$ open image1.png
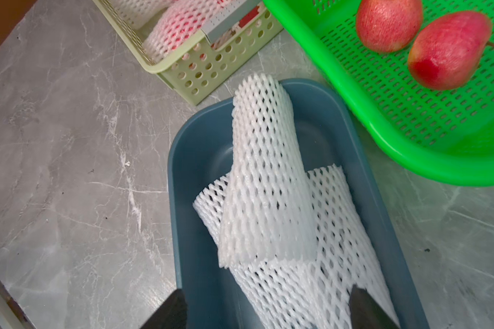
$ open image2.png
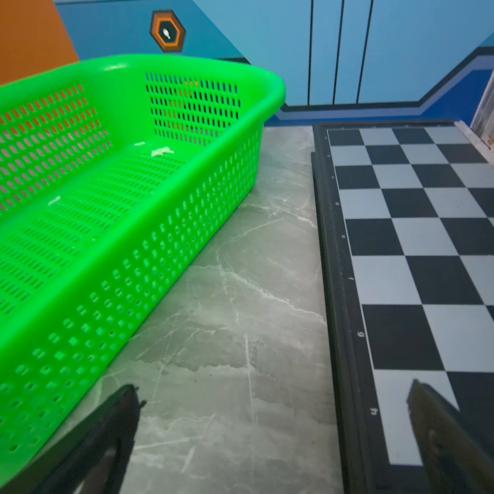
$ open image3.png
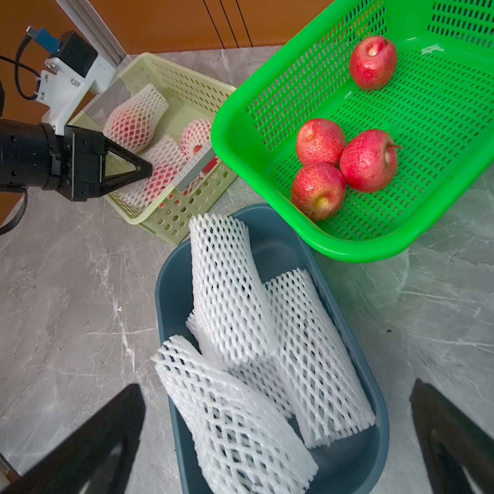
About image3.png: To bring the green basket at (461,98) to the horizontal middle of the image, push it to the left.
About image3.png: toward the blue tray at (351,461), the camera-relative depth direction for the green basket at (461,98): closer
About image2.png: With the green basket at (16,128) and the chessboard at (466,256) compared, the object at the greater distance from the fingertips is the green basket.
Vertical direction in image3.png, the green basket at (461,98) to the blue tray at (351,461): down.
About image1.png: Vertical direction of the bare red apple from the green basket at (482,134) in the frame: up
